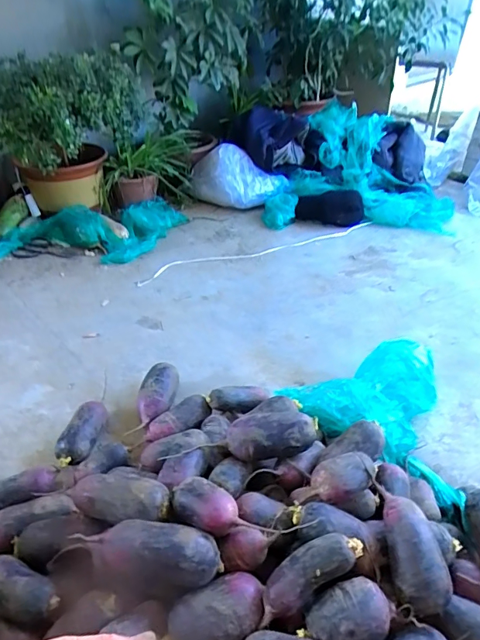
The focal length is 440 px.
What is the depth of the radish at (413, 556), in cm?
57.0
